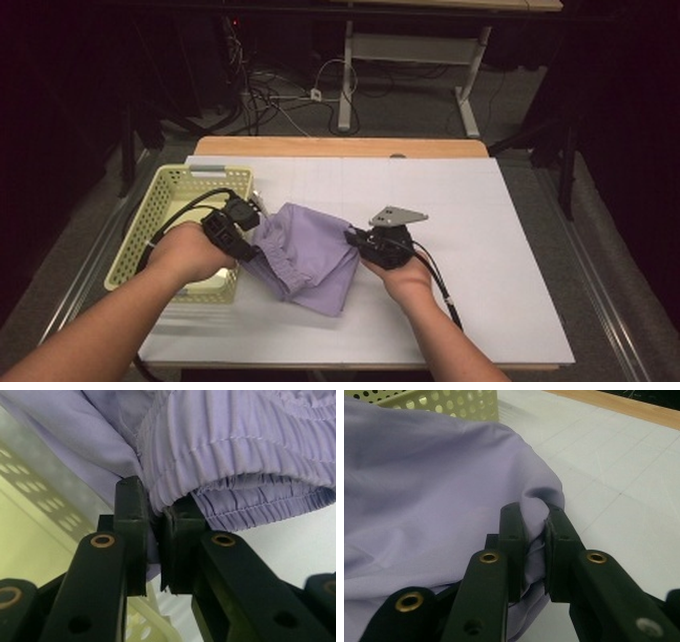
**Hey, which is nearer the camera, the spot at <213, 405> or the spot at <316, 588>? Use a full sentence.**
Between the spot at <213, 405> and the spot at <316, 588>, the one that comes first in depth is the spot at <316, 588>.

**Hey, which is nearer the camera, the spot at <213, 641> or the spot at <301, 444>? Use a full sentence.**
Between the spot at <213, 641> and the spot at <301, 444>, the one that comes first in depth is the spot at <213, 641>.

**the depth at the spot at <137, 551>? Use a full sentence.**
The camera's distance to the spot at <137, 551> comes out to 3.4 inches.

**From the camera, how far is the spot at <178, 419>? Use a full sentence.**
The spot at <178, 419> lies at roughly 3.7 inches from the camera.

